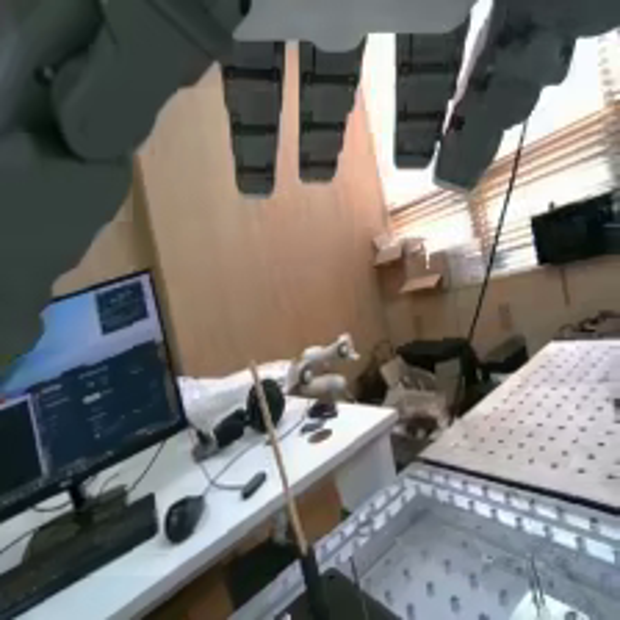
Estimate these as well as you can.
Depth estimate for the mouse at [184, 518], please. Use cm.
Roughly 65.4 centimetres.
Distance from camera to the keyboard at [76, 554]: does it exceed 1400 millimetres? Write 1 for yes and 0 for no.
0
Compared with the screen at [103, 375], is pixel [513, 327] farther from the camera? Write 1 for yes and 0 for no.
1
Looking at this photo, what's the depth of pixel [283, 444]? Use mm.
Its depth is about 897 millimetres.
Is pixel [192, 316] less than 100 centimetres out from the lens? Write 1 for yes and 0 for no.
0
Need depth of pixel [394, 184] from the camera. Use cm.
Its depth is about 357.9 centimetres.
